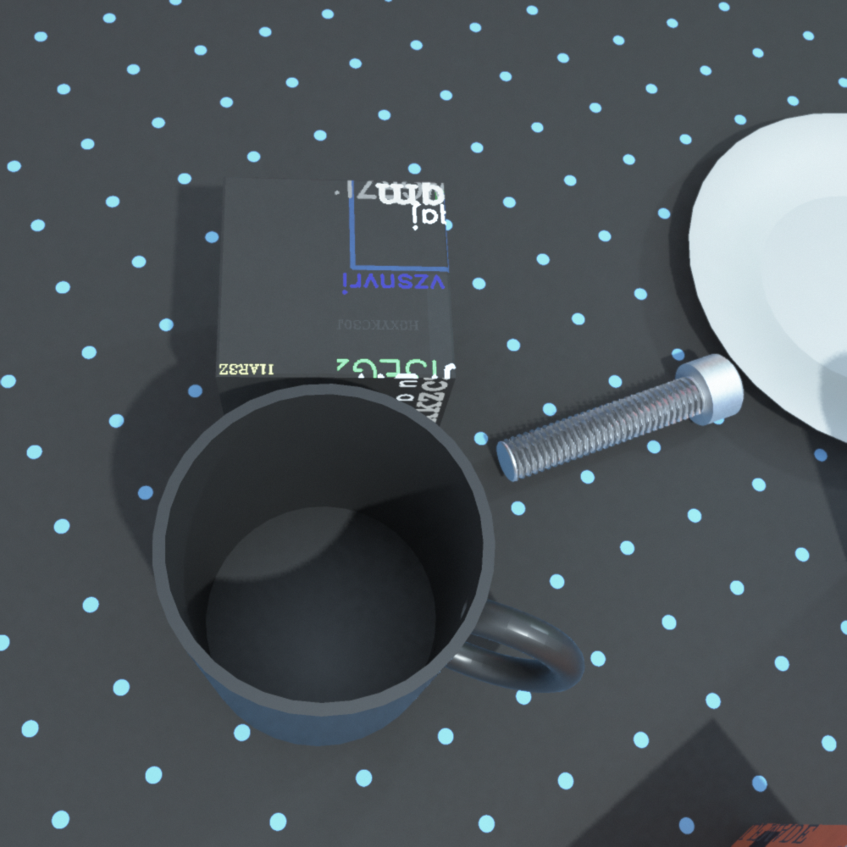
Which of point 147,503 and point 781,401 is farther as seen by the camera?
point 781,401

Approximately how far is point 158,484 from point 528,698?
150mm

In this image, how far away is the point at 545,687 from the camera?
0.283 m

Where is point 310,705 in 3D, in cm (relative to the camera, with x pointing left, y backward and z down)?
(2.6, -22.3, 6.5)

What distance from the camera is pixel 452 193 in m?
0.406

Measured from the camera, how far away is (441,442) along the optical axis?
0.824ft

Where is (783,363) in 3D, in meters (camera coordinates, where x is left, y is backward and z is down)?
(-0.142, -0.379, -0.024)

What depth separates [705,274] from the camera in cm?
38.7

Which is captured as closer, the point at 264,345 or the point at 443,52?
the point at 264,345

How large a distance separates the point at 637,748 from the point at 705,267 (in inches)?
7.41

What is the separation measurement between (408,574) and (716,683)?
11.5 cm

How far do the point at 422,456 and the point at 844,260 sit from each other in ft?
0.793

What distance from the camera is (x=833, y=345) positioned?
0.393 m

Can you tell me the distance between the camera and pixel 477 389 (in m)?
0.373

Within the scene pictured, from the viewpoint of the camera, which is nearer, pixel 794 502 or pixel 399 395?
pixel 399 395

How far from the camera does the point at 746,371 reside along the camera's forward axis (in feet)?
1.217

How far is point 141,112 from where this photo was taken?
15.93 inches
